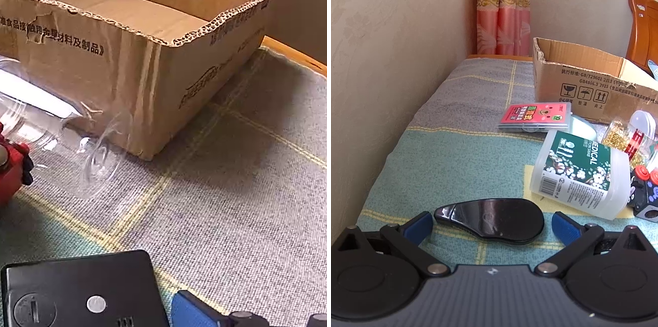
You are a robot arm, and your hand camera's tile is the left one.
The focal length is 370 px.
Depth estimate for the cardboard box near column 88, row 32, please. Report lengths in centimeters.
About 17.5 centimetres from the camera.
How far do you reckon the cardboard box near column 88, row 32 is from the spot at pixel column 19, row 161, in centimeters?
Roughly 7.6 centimetres.
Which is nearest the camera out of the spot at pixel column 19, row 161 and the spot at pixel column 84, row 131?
That's the spot at pixel column 19, row 161.
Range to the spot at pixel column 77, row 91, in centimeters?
Somewhere near 20.1 centimetres.
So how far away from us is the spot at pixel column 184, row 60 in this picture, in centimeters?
That's 18.0 centimetres.
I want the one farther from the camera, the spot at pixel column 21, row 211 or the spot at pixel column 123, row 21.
Farther: the spot at pixel column 123, row 21
